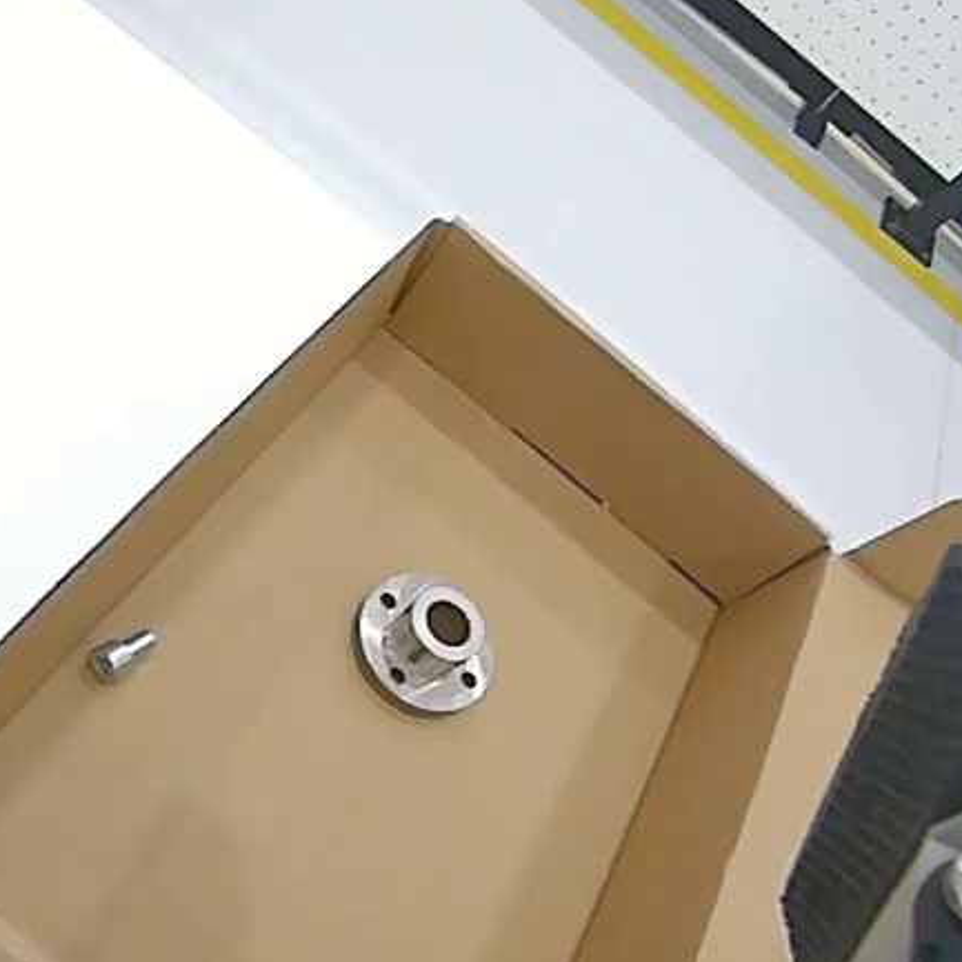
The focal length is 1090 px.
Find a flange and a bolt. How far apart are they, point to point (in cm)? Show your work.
Flange: pixel (423, 629), depth ≈ 37.5 cm
Bolt: pixel (118, 656), depth ≈ 33.6 cm
Difference across the image ≈ 9.4 cm
Depth difference = 37.5 - 33.6 = 3.9 cm
Distance = sqrt(difference across the image^2 + depth difference^2) = sqrt(9.4^2 + 3.9^2) = 10.2 cm
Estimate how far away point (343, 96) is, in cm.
138.3
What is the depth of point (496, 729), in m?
0.386
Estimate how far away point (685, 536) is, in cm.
44.7
